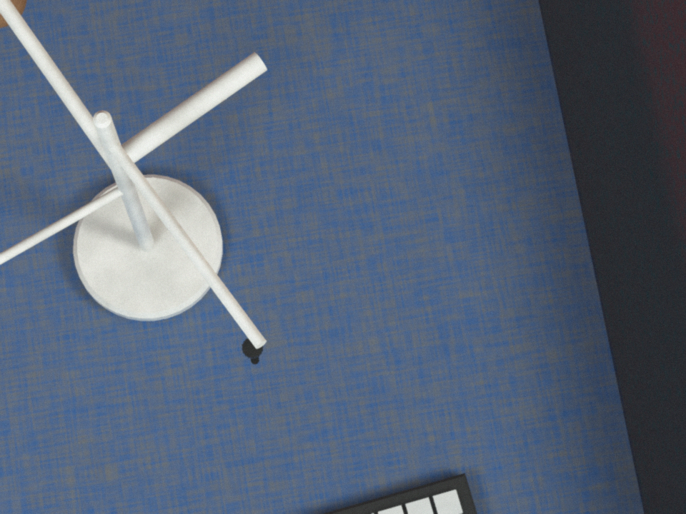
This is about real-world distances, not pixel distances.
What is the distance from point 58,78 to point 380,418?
0.335 metres

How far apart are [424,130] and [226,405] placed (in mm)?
239

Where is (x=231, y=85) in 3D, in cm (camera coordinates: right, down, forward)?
(-6.7, -10.2, 124.8)

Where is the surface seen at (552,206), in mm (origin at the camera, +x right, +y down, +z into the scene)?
(146, -35, 1461)

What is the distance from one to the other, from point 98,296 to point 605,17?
1.703 feet

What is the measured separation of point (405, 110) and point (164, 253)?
199 millimetres

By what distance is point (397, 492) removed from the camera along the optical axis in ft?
4.590

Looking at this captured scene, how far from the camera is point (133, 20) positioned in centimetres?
149.4

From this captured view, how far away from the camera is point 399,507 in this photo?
139.2 centimetres

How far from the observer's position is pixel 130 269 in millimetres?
1435

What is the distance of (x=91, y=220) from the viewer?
144.3 cm

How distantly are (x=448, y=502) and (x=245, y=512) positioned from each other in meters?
0.137

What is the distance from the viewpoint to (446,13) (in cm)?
149.5

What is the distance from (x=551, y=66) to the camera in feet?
4.875

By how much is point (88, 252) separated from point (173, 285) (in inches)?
2.47

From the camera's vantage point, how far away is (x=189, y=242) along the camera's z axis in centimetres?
118.1

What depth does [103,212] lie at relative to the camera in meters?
1.445

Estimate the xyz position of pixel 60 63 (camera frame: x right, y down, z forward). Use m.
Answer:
(-0.200, -0.137, 1.486)
